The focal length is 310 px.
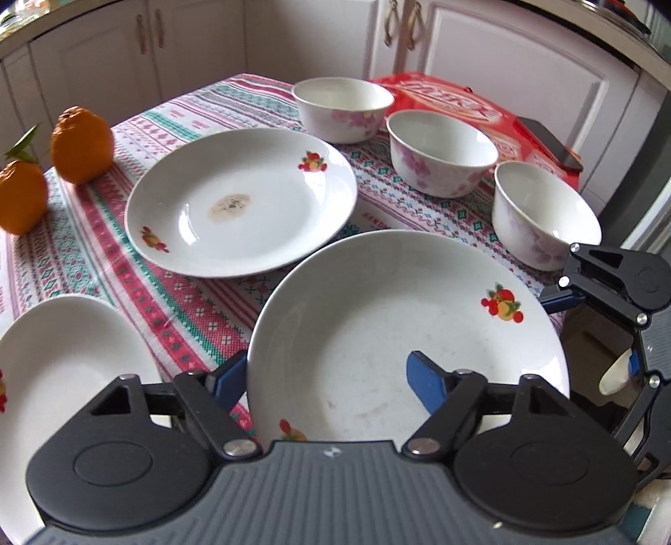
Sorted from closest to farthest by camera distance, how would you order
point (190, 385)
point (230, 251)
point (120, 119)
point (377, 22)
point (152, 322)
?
point (190, 385) < point (152, 322) < point (230, 251) < point (377, 22) < point (120, 119)

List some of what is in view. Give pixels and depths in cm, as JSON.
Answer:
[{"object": "patterned tablecloth", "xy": [189, 306], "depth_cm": 19.3}, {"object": "dark phone", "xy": [550, 143], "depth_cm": 42.7}, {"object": "red package", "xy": [482, 109], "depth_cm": 48.2}]

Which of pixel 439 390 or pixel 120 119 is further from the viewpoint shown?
pixel 120 119

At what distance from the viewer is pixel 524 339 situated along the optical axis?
164 mm

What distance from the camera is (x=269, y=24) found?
2.561 feet

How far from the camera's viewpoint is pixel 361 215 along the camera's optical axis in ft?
0.83

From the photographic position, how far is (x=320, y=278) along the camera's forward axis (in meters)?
0.17

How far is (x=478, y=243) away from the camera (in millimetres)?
245

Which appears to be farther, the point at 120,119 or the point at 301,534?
the point at 120,119

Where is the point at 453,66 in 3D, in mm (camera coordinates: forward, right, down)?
(594, 298, -534)

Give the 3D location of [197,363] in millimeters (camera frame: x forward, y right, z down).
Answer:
(169, -80, 48)

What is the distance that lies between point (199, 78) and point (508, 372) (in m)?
1.19

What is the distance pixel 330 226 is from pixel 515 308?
0.13 metres

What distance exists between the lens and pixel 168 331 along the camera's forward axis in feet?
0.59

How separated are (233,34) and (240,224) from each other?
107.6 cm

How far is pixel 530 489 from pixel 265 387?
0.383 ft

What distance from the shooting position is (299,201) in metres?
0.25

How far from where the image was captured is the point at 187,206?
245mm
